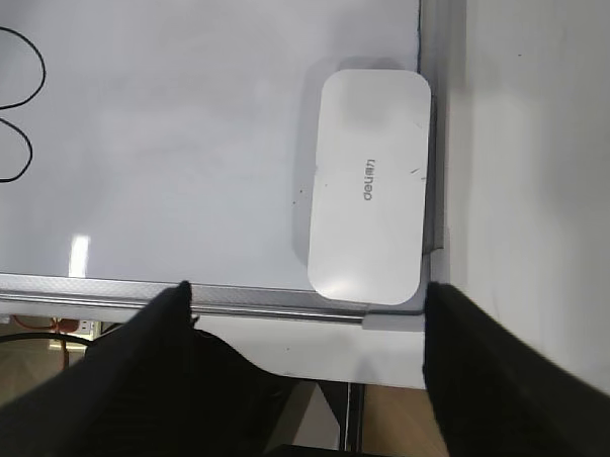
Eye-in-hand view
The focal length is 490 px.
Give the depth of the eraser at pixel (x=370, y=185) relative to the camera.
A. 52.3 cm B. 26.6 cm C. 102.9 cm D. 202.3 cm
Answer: B. 26.6 cm
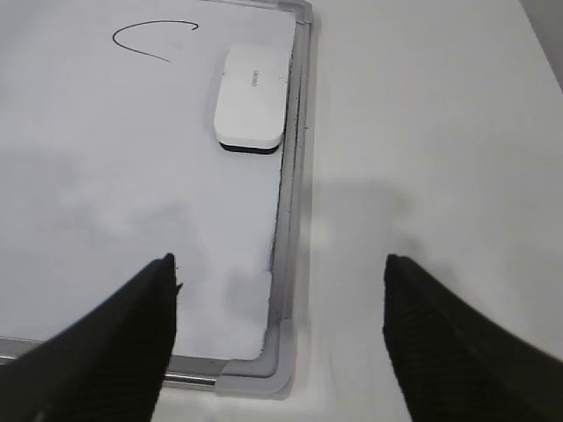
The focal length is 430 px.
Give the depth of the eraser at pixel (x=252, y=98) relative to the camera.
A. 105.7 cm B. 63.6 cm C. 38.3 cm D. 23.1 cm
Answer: C. 38.3 cm
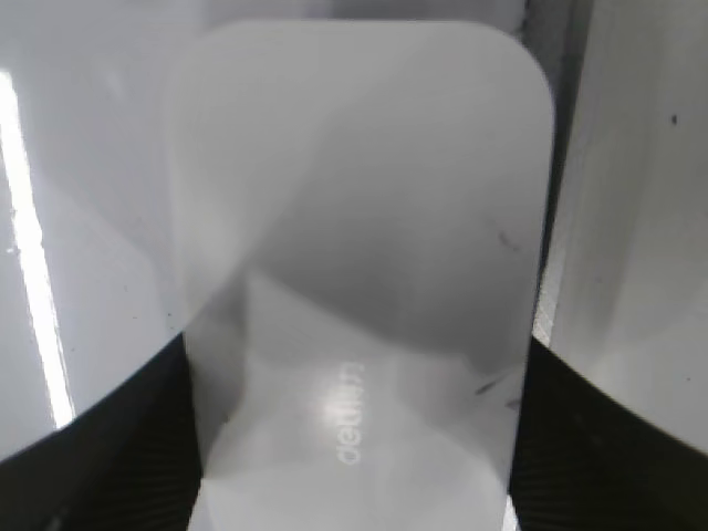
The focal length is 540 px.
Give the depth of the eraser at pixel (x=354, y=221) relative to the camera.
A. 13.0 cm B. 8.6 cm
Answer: B. 8.6 cm
